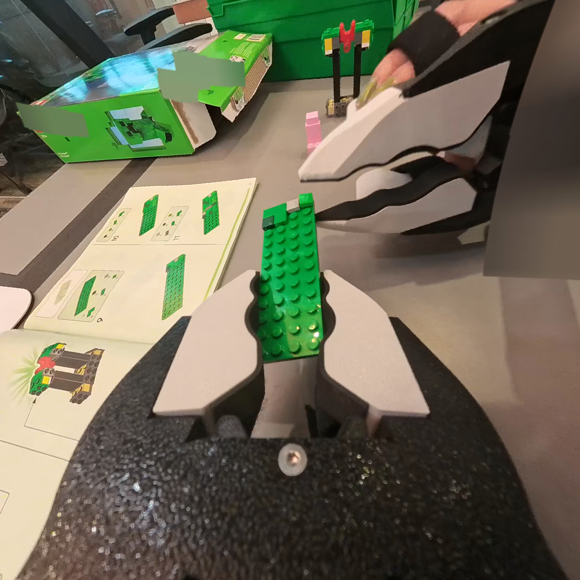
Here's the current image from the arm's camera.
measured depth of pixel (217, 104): 11.1 inches
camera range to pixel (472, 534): 1.6 inches
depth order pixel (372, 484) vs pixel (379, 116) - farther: Pixel (379, 116)
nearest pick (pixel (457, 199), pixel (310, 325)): Pixel (310, 325)
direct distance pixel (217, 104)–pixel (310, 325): 12.1 inches
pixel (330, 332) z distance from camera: 3.9 inches
